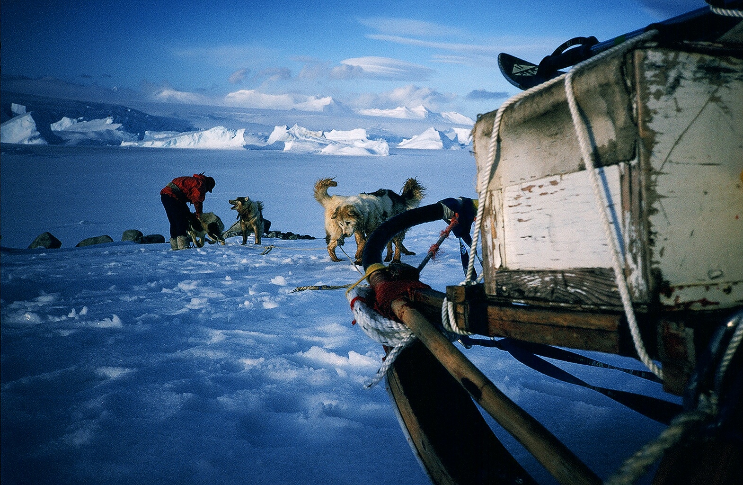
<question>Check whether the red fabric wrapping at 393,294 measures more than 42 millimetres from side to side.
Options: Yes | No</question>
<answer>Yes</answer>
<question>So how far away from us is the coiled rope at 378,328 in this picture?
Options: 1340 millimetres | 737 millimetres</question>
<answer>737 millimetres</answer>
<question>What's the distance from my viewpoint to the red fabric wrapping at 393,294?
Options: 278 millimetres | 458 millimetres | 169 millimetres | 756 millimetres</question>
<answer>756 millimetres</answer>
